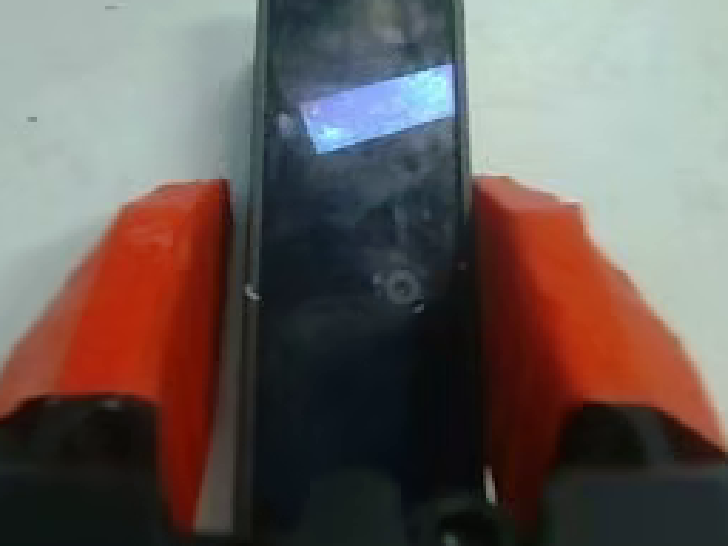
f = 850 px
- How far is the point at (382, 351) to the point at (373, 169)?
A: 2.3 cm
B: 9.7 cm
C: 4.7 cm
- A
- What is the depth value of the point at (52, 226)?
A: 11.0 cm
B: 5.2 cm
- A
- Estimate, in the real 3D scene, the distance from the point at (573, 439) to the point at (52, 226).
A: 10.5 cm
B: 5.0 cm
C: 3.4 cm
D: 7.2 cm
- D
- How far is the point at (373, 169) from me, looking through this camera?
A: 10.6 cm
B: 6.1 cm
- A
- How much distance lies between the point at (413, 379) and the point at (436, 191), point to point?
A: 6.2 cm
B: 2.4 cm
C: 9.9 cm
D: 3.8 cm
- B
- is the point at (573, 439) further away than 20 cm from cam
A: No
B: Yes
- A
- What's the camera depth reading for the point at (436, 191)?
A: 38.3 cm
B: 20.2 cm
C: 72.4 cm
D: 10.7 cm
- D
